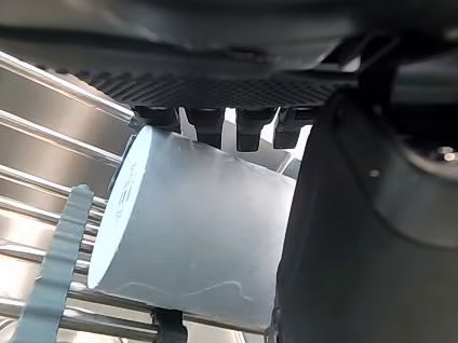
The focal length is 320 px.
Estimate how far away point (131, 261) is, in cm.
10.2
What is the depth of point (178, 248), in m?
0.102
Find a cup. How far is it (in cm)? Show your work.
Pixel: (196, 231)
Edges: (175, 309), (216, 150)
Span in pixels = sqrt((216 - 175)^2 + (309 - 150)^2) = 164 px
Actual span: about 5.6 cm
Distance = focal length * actual span / span in pixels = 320 * 5.6 / 164 = 10.9 cm
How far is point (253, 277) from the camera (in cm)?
10.8
